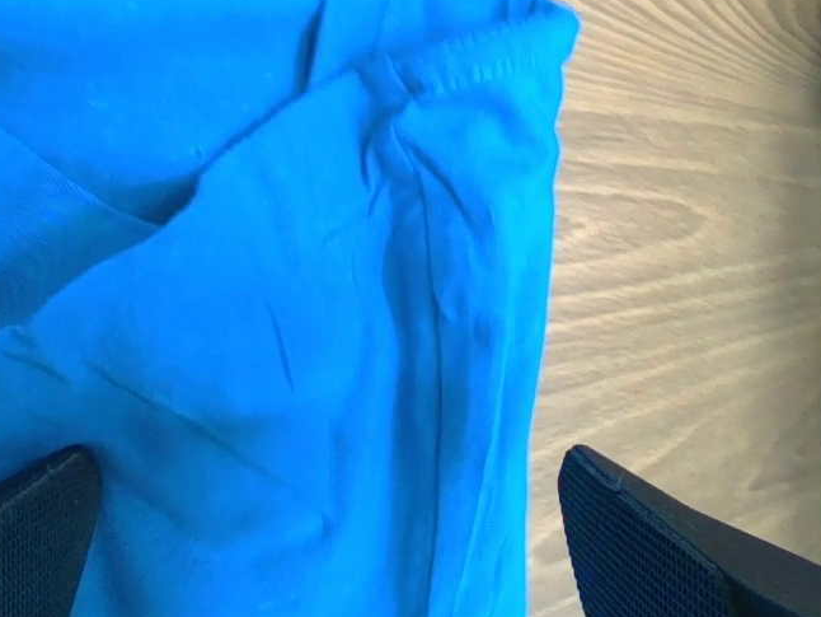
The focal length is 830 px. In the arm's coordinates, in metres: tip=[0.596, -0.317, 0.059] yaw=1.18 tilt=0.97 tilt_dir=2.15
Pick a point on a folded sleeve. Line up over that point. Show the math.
Folded sleeve: at (303, 328)
Spot straight below the gripper: (268, 445)
Gap right in the picture ~ 0.008 m
Gap up in the picture ~ 0.023 m
Picture right, in the arm's axes = (cos(yaw), sin(yaw)) = (cos(1.18), sin(1.18)) = (0.381, 0.925)
Picture up, in the arm's axes = (-sin(yaw), cos(yaw)) = (-0.925, 0.381)
Move = gap right * picture right + gap up * picture up = 0.008 * (0.381, 0.925) + 0.023 * (-0.925, 0.381) = (-0.018, 0.016) m
Target = tip + move = (0.596, -0.317) + (-0.018, 0.016) = (0.578, -0.301) m
Length of the move = sqrt((-0.018)**2 + 0.016**2) = 0.024 m
Lined up before moving (within 0.02 m)? 0.024 >= 0.02, so no
